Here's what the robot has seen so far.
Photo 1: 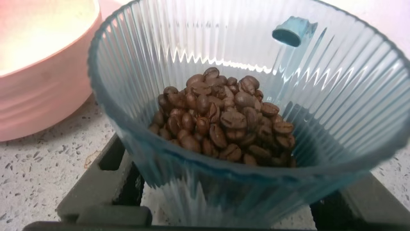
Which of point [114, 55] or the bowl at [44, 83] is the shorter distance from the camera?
point [114, 55]
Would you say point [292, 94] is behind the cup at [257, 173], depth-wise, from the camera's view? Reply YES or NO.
YES
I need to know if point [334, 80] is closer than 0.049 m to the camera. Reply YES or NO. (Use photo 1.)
NO
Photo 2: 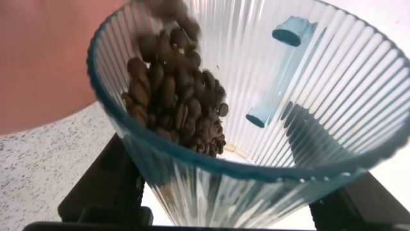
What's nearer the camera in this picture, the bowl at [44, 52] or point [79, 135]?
the bowl at [44, 52]
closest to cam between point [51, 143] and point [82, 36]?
point [82, 36]
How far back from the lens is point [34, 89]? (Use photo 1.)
0.109 m
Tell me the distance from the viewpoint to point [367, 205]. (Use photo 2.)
0.068 m
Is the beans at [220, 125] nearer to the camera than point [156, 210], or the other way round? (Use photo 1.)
the beans at [220, 125]
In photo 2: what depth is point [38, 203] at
0.224 m
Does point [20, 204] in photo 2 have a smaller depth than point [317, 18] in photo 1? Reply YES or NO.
NO
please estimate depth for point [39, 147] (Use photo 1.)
0.150 m
